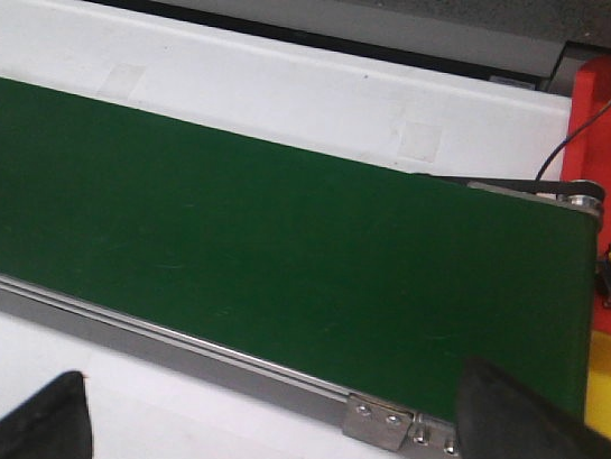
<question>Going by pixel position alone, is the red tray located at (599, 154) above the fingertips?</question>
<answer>Yes.</answer>
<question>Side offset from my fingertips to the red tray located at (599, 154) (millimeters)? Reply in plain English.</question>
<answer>For the red tray: 255 millimetres to the right.</answer>
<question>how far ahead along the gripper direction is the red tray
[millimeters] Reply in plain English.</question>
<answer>Around 342 millimetres forward.</answer>
